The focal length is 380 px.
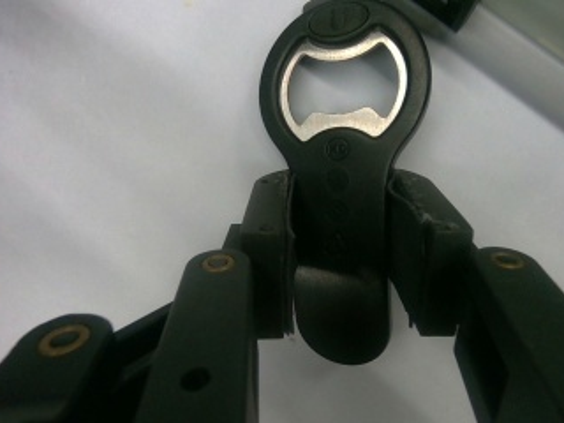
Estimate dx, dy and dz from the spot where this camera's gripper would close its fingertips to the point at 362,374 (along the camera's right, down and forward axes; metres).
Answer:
(0.007, 0.044, 0.006)

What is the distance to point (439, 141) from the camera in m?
0.106

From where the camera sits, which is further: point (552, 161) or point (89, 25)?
point (89, 25)

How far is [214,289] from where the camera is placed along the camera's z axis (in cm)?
6.5

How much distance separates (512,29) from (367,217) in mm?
68

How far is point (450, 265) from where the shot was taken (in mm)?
70

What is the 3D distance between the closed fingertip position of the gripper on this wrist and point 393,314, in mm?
29

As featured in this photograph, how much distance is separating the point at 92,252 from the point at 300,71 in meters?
0.093

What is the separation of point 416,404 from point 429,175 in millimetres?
70

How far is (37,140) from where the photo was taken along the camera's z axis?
139 mm

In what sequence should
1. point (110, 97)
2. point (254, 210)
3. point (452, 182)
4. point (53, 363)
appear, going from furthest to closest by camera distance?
1. point (110, 97)
2. point (452, 182)
3. point (254, 210)
4. point (53, 363)

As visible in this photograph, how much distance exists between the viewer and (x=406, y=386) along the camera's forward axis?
0.114 meters

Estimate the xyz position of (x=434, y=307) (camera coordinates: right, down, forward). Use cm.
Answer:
(2.9, 1.9, 7.2)

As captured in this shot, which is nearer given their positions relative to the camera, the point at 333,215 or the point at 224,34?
the point at 333,215

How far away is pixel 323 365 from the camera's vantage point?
0.393ft

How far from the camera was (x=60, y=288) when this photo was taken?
0.465ft

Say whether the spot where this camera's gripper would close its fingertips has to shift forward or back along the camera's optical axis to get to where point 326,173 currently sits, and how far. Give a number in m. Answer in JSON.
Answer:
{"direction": "back", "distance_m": 0.023}

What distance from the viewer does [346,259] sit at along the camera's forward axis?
0.087 meters

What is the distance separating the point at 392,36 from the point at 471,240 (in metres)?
0.050

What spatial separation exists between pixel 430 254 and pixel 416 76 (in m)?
0.042

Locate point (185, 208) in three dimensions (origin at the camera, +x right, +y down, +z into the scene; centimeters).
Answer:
(-3.1, -0.1, 12.7)

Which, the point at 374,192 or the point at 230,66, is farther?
the point at 230,66

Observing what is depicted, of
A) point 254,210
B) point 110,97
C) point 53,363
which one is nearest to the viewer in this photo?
point 53,363

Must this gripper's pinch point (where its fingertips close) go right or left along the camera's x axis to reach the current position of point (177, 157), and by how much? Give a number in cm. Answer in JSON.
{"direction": "left", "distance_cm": 5.1}

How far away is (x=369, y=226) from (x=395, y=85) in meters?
0.044

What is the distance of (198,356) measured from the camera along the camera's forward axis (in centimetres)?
5.2

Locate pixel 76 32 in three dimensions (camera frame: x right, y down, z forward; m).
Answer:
(-0.068, -0.060, 0.133)
